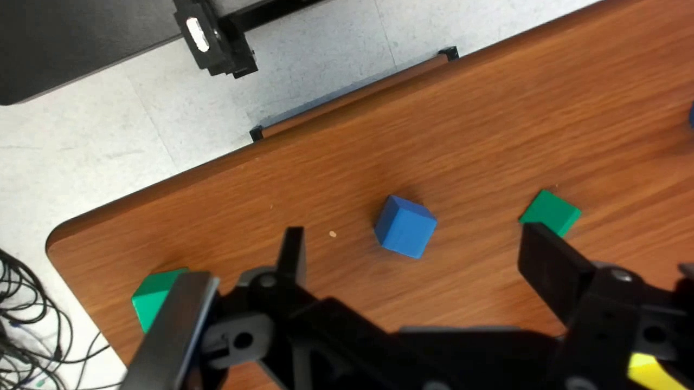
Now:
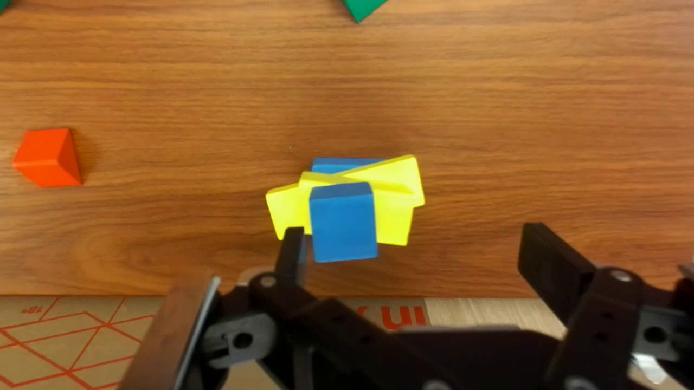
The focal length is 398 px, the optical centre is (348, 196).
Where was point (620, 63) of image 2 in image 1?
out of view
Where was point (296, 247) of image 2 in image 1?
on the gripper
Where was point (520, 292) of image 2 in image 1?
out of view
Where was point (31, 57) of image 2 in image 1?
hidden
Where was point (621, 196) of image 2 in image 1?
out of view
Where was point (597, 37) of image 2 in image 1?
out of view
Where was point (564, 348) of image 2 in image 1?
on the gripper
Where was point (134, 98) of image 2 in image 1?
hidden
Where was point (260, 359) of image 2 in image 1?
on the gripper
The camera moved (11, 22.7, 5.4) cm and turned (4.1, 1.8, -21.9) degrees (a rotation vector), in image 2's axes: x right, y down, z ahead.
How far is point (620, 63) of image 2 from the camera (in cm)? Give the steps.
In image 1: out of view, so can't triangulate
Depth by eye ≈ 26.2 cm
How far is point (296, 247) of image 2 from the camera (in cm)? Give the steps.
In image 1: it moves with the camera, so can't triangulate
Depth by eye ≈ 13.9 cm
